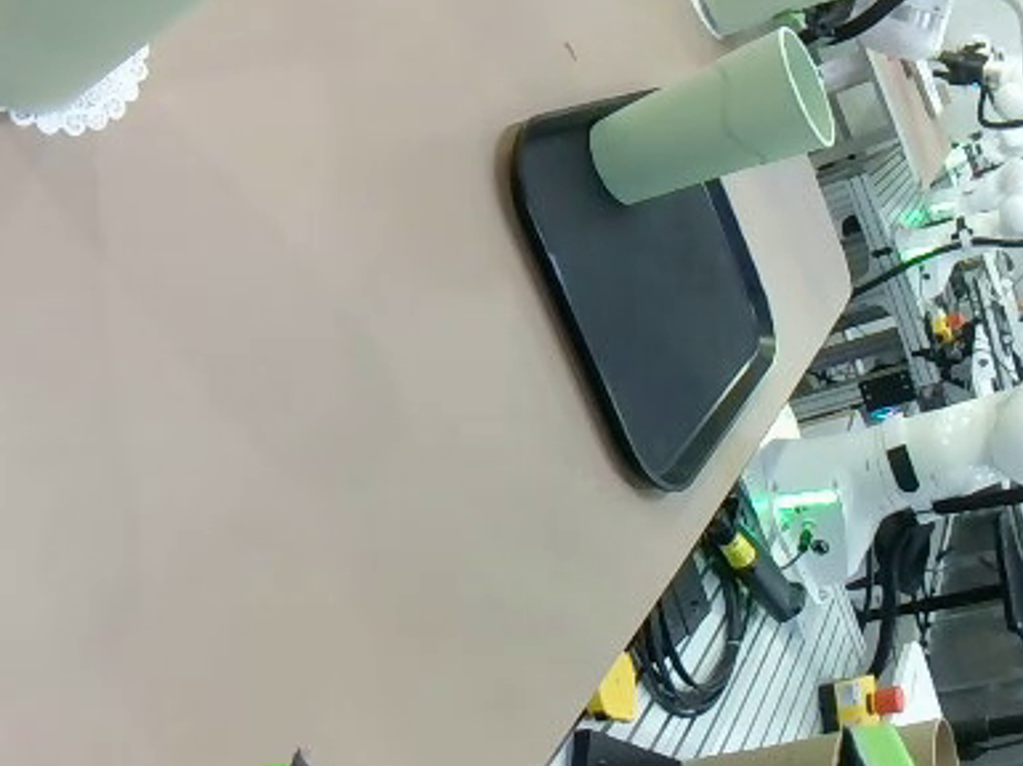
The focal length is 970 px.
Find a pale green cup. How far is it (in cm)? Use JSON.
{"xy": [753, 110], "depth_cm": 58.2}
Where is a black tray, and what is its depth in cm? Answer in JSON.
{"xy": [657, 291], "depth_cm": 70.6}
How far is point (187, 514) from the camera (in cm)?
33.2
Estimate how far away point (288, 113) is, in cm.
42.2
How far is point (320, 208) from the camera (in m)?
0.427
